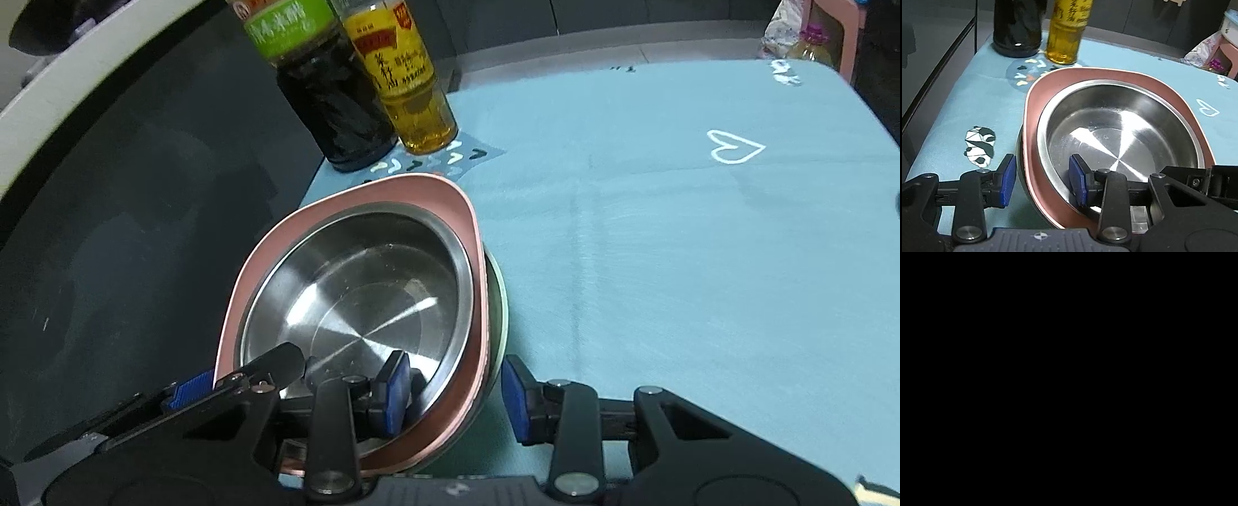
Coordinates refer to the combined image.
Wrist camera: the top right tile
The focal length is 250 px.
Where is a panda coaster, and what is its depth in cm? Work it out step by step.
Location: (979, 145)
Opposite edges: (967, 145), (994, 148)
Apparent span = sqrt((994 - 967)^2 + (148 - 145)^2) = 27 px
Actual span ≈ 2.9 cm
Distance from the camera = focal length * actual span / apparent span = 250 * 2.9 / 27 = 26.9 cm
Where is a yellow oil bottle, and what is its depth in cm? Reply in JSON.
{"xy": [1073, 2], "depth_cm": 32.1}
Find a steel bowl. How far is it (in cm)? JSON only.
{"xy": [1121, 132], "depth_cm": 19.7}
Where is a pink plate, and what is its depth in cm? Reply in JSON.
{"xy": [1033, 108], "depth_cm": 16.9}
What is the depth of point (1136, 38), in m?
1.567
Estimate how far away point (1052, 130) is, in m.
0.177
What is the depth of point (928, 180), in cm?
8.9
